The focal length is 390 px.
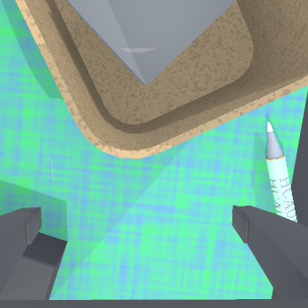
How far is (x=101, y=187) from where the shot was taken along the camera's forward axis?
215mm

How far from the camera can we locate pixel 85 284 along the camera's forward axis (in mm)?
224

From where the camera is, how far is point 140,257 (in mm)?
223

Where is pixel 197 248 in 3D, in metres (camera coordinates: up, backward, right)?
(-0.054, -0.223, 0.025)

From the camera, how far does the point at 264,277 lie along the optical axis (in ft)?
0.749

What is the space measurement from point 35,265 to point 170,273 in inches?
3.11

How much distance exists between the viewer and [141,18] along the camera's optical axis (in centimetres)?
15.0

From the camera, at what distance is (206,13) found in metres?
0.151

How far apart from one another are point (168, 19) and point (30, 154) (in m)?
0.108

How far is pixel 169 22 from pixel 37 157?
0.106 metres

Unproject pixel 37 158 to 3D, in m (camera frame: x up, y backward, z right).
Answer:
(-0.002, -0.210, -0.064)

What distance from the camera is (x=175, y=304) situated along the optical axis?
7.4cm

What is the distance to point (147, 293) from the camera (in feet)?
0.745

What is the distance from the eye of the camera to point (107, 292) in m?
0.226

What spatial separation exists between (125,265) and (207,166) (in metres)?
0.074

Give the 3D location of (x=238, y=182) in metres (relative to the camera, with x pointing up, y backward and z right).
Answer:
(-0.016, -0.218, 0.047)
